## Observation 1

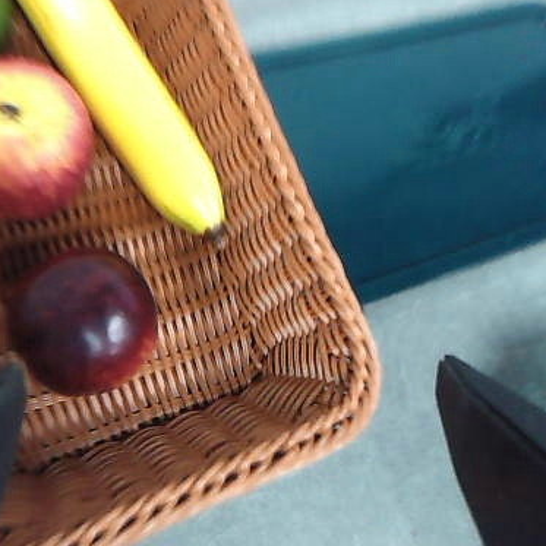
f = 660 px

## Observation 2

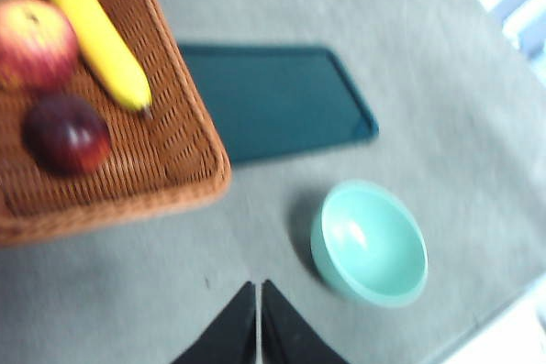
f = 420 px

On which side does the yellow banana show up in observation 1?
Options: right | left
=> left
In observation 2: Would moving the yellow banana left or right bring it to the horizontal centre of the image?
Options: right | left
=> right
